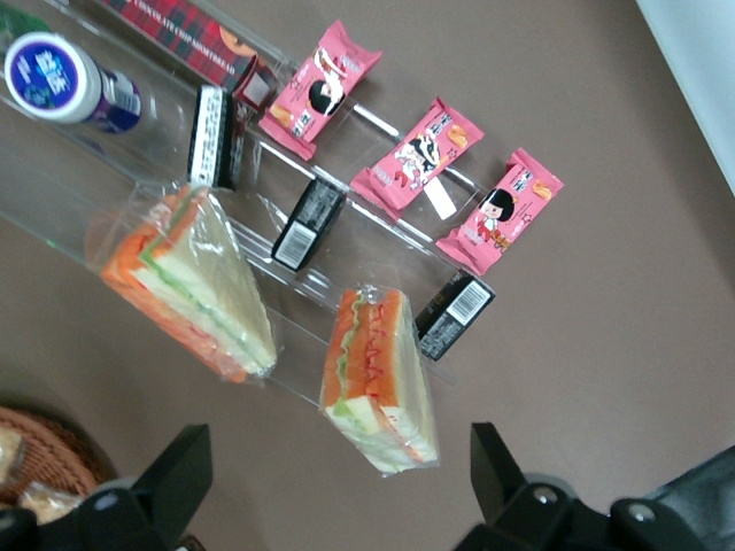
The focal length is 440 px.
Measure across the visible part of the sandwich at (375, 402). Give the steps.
Actual span ≈ 14.6 cm
Endpoints: (356, 289), (387, 474)
Apparent span = √((387 - 356)² + (474 - 289)²) = 188 px
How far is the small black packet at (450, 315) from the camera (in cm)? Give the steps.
Actual span ≈ 3.8 cm
Endpoints: (432, 298), (465, 328)
Apparent span = √((465 - 432)² + (328 - 298)²) = 45 px
Depth = focal length × actual span / apparent span = 440 × 3.8 / 45 = 37.2 cm
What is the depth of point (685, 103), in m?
0.473
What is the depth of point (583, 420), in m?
0.517
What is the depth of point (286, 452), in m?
0.514
